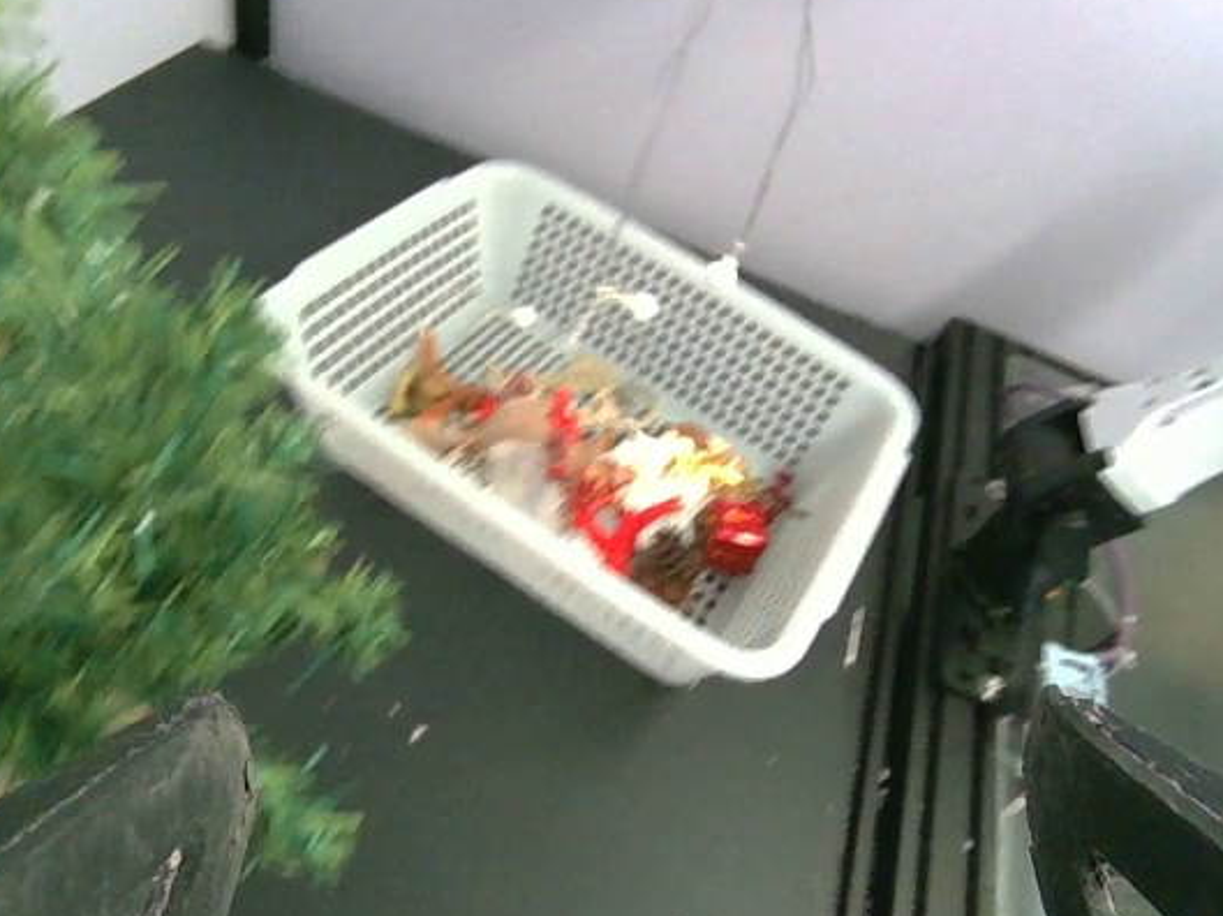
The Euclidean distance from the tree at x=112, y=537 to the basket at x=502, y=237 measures 0.494 m.
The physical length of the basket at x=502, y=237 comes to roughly 0.353 m.
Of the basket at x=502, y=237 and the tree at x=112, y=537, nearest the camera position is the tree.
